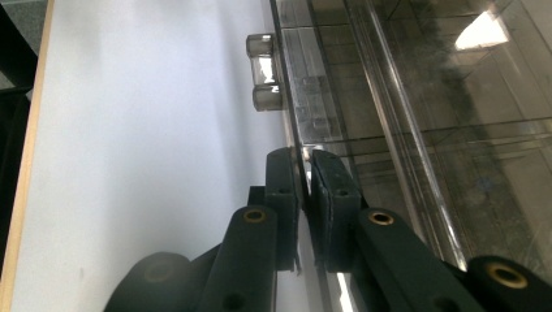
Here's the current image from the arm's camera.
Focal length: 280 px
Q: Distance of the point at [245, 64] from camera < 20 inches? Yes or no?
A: yes
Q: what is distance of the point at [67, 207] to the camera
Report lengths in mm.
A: In this image, the depth of the point at [67, 207] is roughly 179 millimeters.
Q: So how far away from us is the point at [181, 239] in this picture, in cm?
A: The point at [181, 239] has a depth from the camera of 17.5 centimeters.
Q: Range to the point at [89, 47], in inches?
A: From the lens, the point at [89, 47] is about 8.7 inches away.
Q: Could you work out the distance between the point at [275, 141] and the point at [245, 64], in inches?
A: The straight-line distance between the point at [275, 141] and the point at [245, 64] is 2.7 inches.
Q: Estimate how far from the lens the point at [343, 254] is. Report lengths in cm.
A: The point at [343, 254] appears at a camera distance of 7.5 centimeters.
